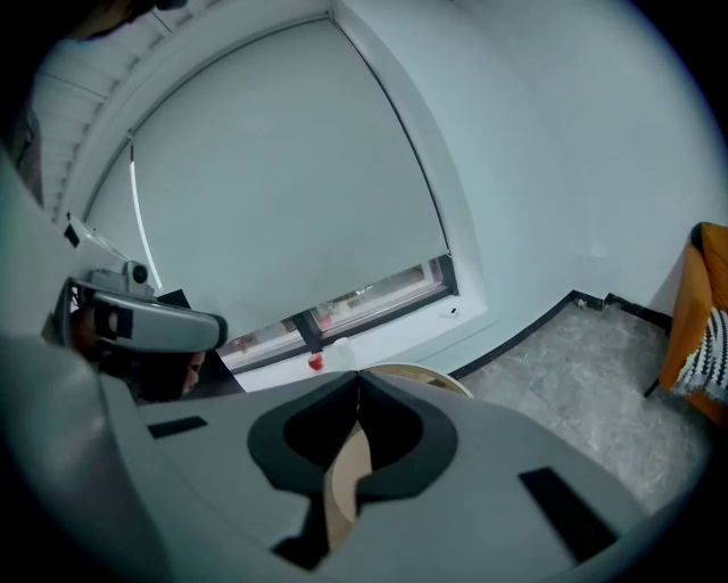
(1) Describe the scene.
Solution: A fisheye view from a grey gripper with black fingers shows the corner of a room with pale walls and a grey marbled floor. A large window is mostly covered, with a small red item on its sill. Orange seating with a black-and-white patterned cloth is at the right edge.
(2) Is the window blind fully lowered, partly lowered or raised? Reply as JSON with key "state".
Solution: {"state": "partly lowered"}
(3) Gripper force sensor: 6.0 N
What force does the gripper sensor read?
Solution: The gripper force sensor reads 6.0 N.
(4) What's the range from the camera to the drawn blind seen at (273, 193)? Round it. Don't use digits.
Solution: Twenty-seven inches.
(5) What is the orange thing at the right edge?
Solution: A chair or sofa
